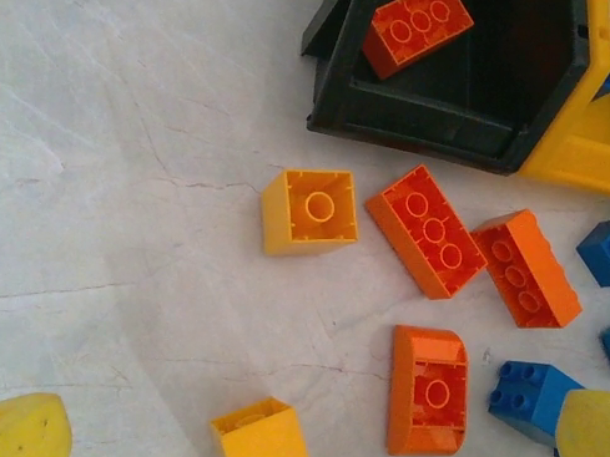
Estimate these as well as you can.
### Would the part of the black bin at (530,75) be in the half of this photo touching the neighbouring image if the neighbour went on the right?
yes

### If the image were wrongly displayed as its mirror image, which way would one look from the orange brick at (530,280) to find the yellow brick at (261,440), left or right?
right

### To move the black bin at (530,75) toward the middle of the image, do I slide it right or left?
left

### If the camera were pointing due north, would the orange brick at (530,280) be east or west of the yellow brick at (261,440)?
east

